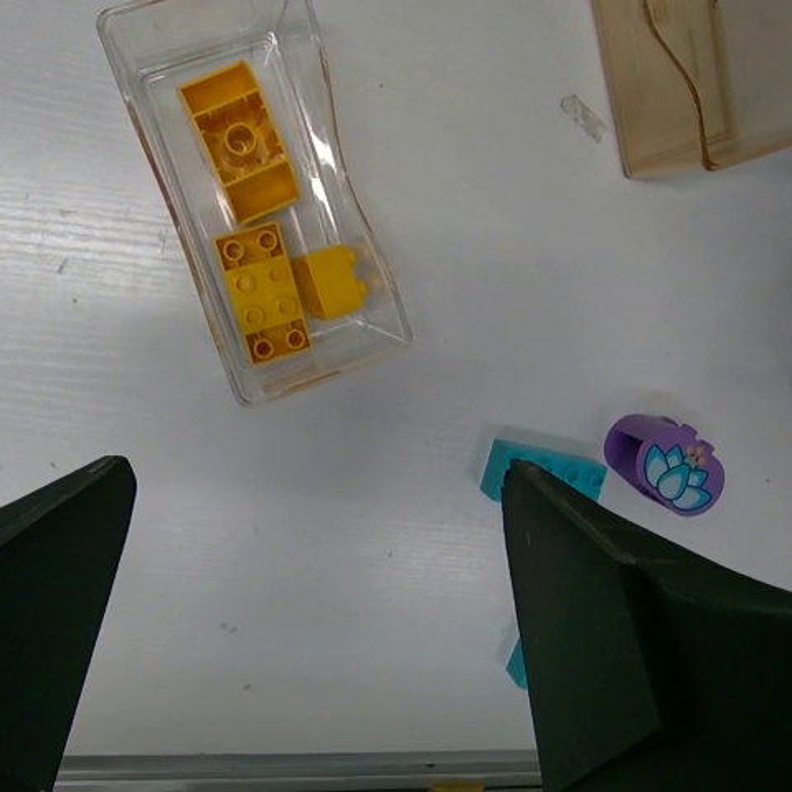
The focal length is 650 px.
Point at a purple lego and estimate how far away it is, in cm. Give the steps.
Location: (662, 457)
Opposite edges: (616, 426), (720, 495)
Size in pixels = sqrt((720 - 616)**2 + (495 - 426)**2) = 125 px
Real size ~ 7.0 cm
Depth = focal length * real size / size in pixels = 650 * 7.0 / 125 = 36.4 cm
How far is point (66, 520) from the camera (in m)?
0.12
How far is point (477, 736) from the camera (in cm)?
41.1
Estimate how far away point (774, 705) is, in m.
0.05
